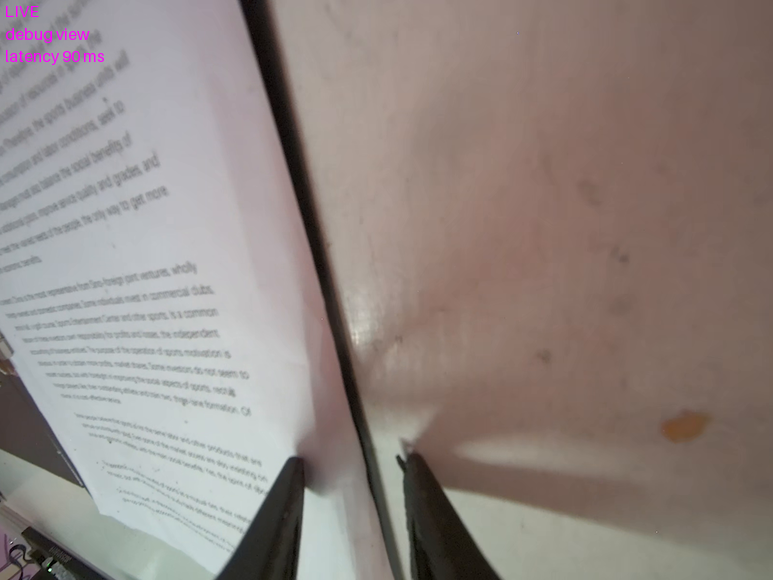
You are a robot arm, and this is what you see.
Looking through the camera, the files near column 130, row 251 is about 9.4 centimetres away.
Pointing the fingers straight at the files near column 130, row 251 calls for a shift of 6.3 centimetres left and 5.4 centimetres up.
